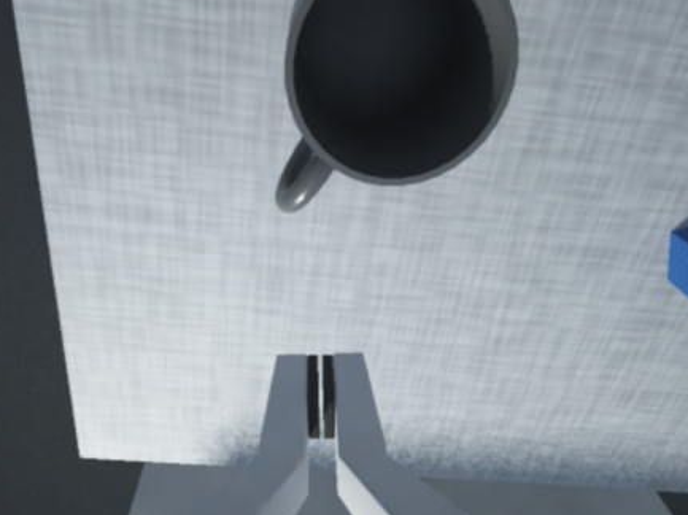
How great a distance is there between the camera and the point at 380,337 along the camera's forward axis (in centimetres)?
35.1

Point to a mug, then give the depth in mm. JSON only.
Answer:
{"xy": [394, 64], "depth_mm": 274}

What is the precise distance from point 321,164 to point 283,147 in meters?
0.080

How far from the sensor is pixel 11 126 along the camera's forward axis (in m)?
1.077

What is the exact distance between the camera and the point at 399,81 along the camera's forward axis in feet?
0.912

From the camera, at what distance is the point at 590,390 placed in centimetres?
38.4

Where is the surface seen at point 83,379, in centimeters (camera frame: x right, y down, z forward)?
(-17.1, 8.0, 34.9)

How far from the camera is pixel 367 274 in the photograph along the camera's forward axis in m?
0.330

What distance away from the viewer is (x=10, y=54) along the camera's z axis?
3.353 feet

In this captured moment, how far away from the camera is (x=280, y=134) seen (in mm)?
289

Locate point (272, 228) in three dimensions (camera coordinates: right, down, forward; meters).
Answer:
(-0.041, -0.016, 0.312)

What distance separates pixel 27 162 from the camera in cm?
111.1
